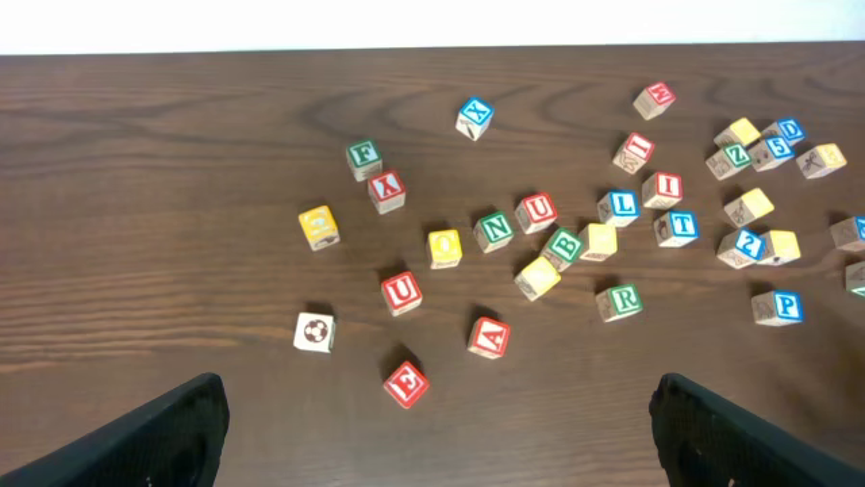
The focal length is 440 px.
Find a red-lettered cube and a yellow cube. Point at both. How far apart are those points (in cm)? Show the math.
Red-lettered cube: pixel (407, 384), depth ≈ 38.7 cm
Yellow cube: pixel (442, 242), depth ≈ 43.8 cm
Offset in the image plane ≈ 12.9 cm
Depth offset = 43.8 - 38.7 = 5.1 cm
Straight-line distance = sqrt(offset in the image plane^2 + depth offset^2) = sqrt(12.9^2 + 5.1^2) = 13.9 cm
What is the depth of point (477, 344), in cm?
40.7
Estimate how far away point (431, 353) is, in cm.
42.8
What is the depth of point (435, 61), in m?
0.556
